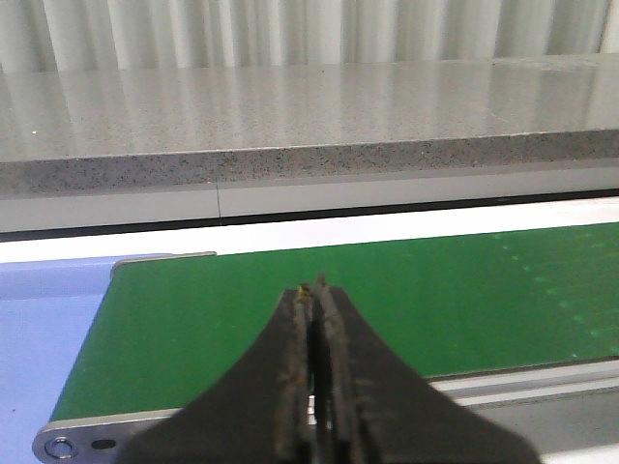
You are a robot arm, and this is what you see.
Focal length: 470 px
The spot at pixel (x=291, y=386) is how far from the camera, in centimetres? That's 7.5 cm.
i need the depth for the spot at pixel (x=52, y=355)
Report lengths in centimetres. Maybe 36.8 cm.
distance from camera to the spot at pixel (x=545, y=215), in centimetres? Estimated at 54.5 cm.
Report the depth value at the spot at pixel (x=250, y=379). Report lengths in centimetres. 7.7 cm.
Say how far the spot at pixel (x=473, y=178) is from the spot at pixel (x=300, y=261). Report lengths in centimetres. Best guess: 31.4 cm.
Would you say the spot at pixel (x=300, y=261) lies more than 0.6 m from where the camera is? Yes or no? No
